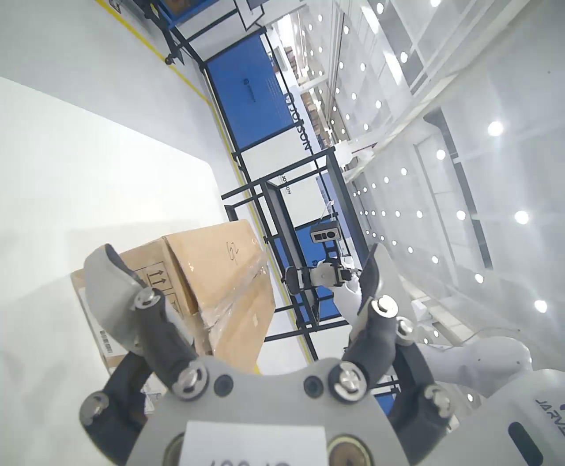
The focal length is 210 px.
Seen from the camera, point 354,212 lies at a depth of 0.92 m.
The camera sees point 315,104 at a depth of 4.74 m.
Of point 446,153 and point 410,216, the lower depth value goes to point 446,153.
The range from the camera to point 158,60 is 1.99 m.
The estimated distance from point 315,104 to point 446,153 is 2.90 m.
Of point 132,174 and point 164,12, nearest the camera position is point 132,174.
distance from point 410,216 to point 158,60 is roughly 5.56 m
